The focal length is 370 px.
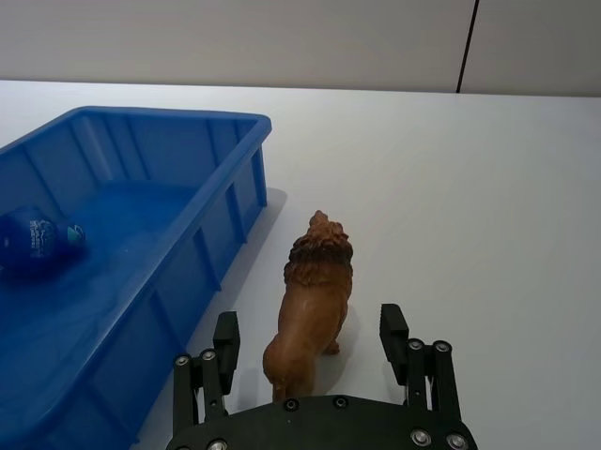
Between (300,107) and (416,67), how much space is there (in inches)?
6.54

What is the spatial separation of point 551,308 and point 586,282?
3.7 cm

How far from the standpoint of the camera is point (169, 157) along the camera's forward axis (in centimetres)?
31.5

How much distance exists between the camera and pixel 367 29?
18.44 inches

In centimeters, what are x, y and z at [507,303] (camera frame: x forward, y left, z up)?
(22.2, -12.6, -4.7)

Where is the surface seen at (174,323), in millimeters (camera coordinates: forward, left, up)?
(186, 63, -50)

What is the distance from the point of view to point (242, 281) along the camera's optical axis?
0.246m

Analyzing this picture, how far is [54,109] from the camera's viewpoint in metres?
0.506

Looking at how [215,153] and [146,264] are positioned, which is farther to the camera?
[215,153]

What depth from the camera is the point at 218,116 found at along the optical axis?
0.283 meters

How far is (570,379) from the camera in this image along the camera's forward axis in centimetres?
18.5

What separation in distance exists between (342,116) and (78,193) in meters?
0.290

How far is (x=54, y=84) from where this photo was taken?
0.587m

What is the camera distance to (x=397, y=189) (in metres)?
0.321

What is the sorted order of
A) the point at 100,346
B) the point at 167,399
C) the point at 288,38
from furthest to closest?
the point at 288,38 > the point at 167,399 > the point at 100,346

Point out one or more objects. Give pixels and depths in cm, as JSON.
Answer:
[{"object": "blue doll", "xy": [33, 242], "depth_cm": 23.3}, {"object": "worktop", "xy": [451, 169], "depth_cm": 34.3}, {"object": "brown lion doll", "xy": [315, 300], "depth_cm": 16.8}]

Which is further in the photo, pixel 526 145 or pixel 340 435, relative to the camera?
pixel 526 145

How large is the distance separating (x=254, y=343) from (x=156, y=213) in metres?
0.155
